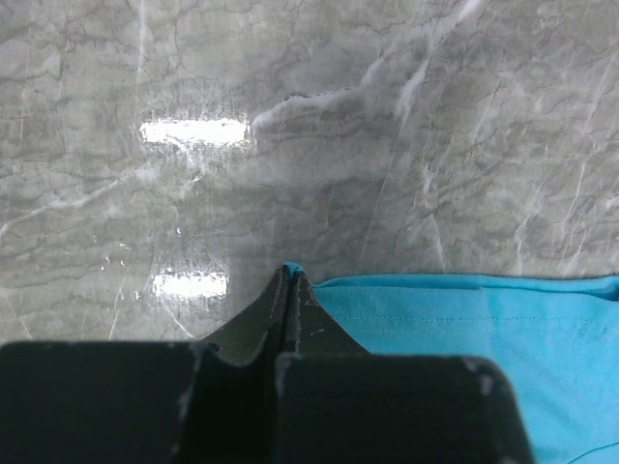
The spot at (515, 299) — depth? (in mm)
160 mm.
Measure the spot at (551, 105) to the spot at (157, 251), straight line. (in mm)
162 mm.
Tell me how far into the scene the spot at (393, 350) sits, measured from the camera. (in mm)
163 mm.
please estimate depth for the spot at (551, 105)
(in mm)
142 mm.
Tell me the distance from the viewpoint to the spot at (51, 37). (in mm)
126 mm.
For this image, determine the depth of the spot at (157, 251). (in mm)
148 mm.
